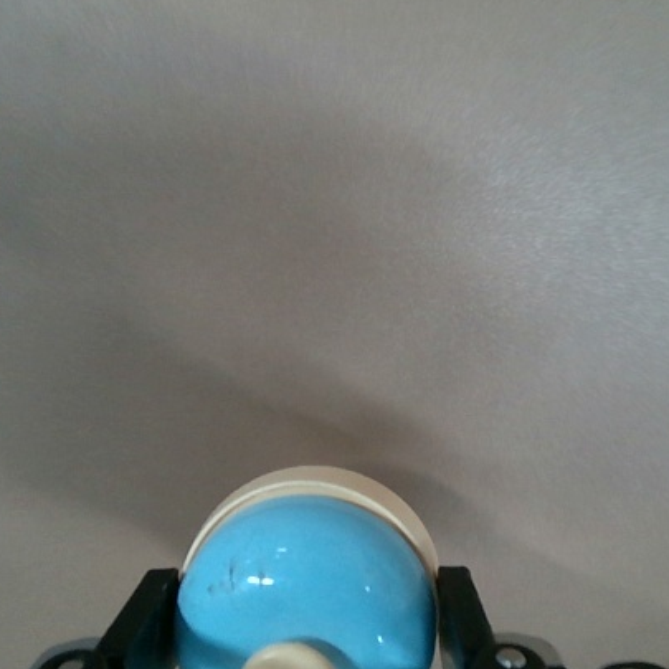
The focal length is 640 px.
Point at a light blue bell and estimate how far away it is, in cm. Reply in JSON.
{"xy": [304, 575], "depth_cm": 12.7}
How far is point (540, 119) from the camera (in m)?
0.163
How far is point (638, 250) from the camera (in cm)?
17.0
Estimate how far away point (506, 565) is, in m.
0.197
